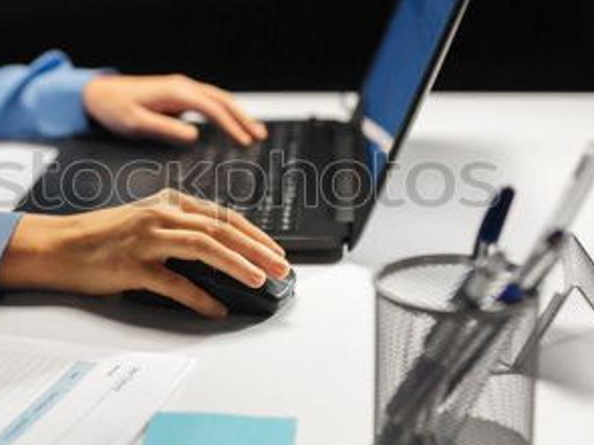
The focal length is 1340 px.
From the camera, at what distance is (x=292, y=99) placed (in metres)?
1.73

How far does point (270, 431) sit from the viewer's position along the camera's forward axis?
830 mm

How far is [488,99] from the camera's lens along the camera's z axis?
68.0 inches

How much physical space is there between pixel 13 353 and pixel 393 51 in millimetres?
667

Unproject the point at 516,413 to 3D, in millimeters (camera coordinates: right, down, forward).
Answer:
(128, 112, 800)

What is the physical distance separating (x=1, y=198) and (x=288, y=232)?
0.31 m

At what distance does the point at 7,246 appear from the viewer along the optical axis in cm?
103

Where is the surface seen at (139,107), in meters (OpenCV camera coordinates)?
(-0.18, -0.13, 1.51)

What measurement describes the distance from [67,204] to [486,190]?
42cm

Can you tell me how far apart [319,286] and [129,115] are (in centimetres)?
48

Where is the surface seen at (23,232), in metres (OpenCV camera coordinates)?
(-0.21, 0.01, 1.04)

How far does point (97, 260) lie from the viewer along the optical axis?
3.32ft

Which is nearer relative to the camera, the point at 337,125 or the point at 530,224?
the point at 530,224

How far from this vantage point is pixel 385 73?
1.45 metres

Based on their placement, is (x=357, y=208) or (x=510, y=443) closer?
(x=510, y=443)

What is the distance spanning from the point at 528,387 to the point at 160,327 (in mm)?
312

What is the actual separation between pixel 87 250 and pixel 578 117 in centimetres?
82

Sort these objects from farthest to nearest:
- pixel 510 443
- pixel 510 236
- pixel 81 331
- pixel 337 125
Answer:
pixel 337 125
pixel 510 236
pixel 81 331
pixel 510 443

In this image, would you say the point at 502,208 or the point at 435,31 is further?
the point at 435,31

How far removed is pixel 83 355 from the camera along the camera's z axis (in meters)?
0.92

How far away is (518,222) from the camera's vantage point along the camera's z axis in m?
1.25

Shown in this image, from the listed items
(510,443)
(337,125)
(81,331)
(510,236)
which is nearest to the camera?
(510,443)

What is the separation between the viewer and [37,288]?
1.05 metres
